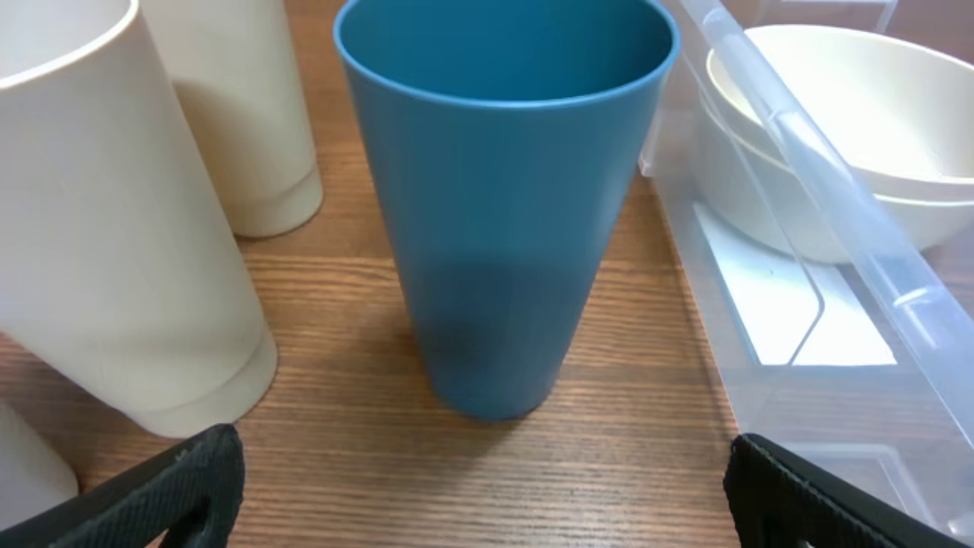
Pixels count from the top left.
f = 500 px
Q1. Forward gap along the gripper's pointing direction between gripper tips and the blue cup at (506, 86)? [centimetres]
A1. 11.9cm.

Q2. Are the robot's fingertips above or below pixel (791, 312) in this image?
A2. Below.

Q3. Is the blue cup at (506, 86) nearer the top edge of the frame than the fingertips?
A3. Yes.

